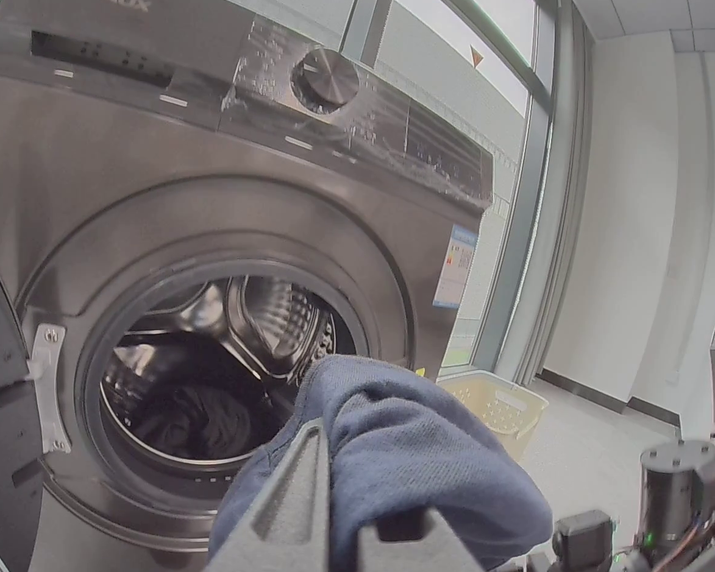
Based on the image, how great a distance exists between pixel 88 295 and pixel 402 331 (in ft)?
1.14

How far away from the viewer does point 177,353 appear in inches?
20.45

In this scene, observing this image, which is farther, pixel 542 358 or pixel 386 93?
pixel 542 358

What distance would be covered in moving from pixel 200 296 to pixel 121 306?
307 mm

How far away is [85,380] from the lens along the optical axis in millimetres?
213

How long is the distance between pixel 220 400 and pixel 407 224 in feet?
1.24

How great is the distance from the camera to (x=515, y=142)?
6.083ft

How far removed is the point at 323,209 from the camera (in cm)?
29.9

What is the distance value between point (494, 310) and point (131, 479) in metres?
2.11

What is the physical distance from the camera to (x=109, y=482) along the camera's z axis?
242 millimetres

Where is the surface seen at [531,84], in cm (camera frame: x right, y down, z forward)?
(121.7, -133.7, 174.6)

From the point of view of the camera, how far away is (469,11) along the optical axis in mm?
1279

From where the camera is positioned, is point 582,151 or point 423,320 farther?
point 582,151

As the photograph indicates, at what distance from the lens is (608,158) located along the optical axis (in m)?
1.90

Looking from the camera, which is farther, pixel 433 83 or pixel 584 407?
pixel 584 407

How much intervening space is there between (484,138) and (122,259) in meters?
1.89

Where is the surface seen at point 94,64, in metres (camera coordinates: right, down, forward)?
(-0.193, -0.160, 0.152)

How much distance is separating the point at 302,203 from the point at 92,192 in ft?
0.59

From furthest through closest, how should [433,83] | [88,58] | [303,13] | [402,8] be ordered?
[433,83] > [402,8] > [303,13] > [88,58]

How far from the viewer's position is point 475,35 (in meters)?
1.41

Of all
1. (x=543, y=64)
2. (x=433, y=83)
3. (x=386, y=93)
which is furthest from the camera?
(x=543, y=64)

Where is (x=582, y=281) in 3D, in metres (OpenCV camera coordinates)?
(1.659, -0.005, 2.068)

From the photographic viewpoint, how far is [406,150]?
0.32m
